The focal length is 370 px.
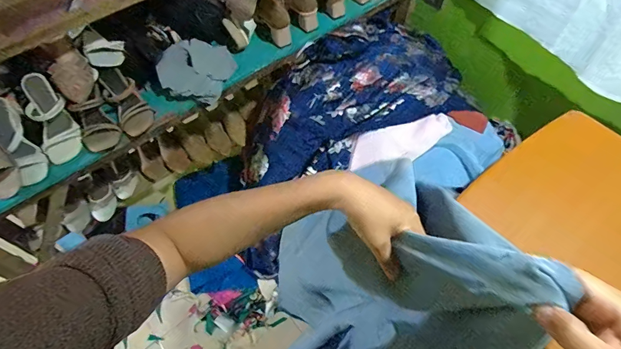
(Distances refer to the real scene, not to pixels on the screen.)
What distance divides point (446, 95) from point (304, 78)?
39.4 centimetres

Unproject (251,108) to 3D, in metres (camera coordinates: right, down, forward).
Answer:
(-0.218, -0.241, 1.354)

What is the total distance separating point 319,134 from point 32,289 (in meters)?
0.839

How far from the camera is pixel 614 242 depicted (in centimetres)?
72.7

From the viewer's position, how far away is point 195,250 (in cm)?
38.1

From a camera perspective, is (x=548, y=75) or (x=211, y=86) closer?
(x=211, y=86)

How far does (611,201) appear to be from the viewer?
0.758 meters

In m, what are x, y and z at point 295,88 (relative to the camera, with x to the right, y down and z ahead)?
(-0.044, -0.249, 1.070)

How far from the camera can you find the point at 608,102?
3.466 ft

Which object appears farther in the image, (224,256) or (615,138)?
(615,138)

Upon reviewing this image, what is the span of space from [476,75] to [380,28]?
413 mm

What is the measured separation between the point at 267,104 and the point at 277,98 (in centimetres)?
6.6

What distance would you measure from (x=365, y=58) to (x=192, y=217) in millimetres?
836

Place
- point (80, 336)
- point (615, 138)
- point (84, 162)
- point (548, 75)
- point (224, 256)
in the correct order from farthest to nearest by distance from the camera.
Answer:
point (548, 75)
point (84, 162)
point (615, 138)
point (224, 256)
point (80, 336)

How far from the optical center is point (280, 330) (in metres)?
1.213

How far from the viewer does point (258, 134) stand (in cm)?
120.0

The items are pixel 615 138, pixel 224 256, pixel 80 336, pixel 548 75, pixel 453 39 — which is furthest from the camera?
pixel 453 39

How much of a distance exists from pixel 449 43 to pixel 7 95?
1350 millimetres

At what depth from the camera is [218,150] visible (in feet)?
4.546

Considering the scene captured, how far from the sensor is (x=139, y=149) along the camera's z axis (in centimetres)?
121.3

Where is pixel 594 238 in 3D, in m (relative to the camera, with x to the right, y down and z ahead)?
(0.565, 0.127, 0.732)

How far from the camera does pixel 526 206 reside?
0.747 m

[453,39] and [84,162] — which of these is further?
[453,39]
